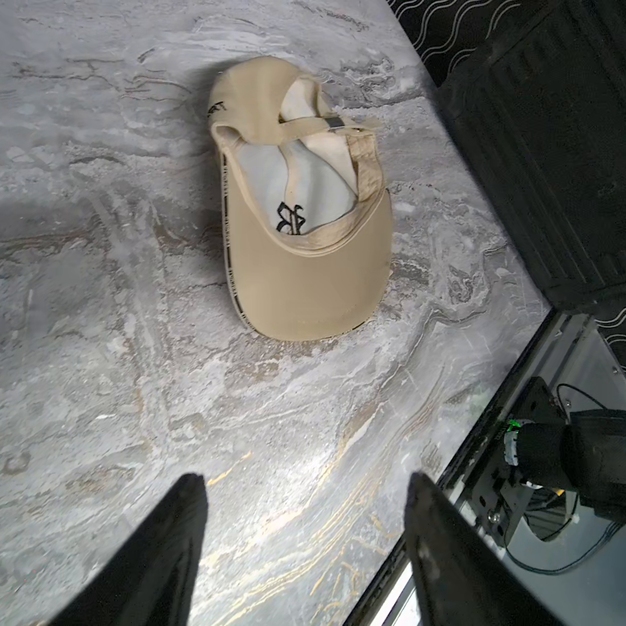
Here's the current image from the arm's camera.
Prompt: What is the real-world size of the tan cap at its longest, in centimetres? Roughly is fine.
Response: Roughly 26 cm at its longest.

Prompt: What's the range from the camera to the tan cap, in centimetres? Roughly is fine.
Response: Somewhere near 33 cm.

